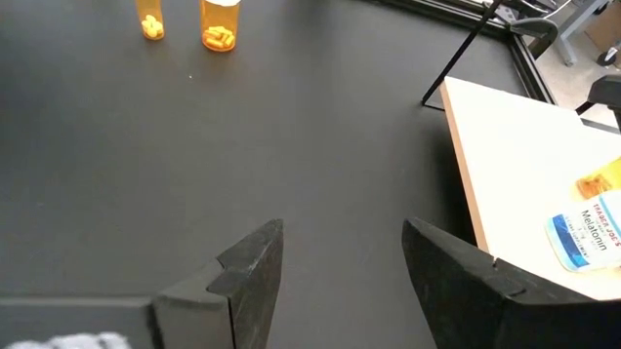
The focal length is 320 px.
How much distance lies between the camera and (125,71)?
0.32 metres

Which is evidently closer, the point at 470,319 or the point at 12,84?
the point at 470,319

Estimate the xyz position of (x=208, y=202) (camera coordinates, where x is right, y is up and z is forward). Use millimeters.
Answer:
(-87, -24, 268)

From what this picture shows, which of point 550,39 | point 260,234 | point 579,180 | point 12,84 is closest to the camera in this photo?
point 260,234

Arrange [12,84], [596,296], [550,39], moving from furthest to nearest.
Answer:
[550,39], [12,84], [596,296]

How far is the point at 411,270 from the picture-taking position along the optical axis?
3.83 inches

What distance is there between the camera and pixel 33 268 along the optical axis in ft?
0.70

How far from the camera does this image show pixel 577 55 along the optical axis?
2582 mm

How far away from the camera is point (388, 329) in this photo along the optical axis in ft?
0.82

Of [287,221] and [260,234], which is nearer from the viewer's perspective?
[260,234]

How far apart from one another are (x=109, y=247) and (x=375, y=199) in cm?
22.8

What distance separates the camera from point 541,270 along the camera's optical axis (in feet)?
0.85

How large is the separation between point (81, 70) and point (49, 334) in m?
0.35

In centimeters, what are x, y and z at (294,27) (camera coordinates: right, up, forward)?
(-2.2, 19.7, 42.5)

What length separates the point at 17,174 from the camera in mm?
241

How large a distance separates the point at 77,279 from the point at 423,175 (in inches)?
12.55

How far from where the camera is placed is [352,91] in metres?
0.39

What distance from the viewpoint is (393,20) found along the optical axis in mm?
501

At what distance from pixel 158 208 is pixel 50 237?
0.239 ft

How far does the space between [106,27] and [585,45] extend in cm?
365.6

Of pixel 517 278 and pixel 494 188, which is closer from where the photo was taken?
pixel 517 278

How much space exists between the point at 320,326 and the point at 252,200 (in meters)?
0.12

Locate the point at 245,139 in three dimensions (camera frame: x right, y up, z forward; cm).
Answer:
(-6.4, 3.4, 31.1)
